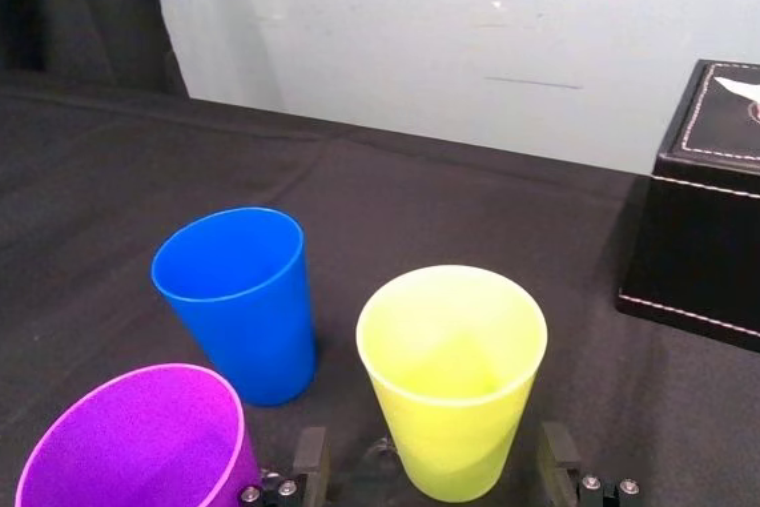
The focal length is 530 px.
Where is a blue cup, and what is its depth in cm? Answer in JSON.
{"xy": [241, 300], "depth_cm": 20.1}
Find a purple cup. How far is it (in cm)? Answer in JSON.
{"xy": [136, 486], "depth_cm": 18.9}
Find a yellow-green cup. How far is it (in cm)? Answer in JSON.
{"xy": [453, 378], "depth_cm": 22.5}
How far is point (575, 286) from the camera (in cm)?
30.6
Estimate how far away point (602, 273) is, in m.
0.312
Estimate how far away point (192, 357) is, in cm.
28.9
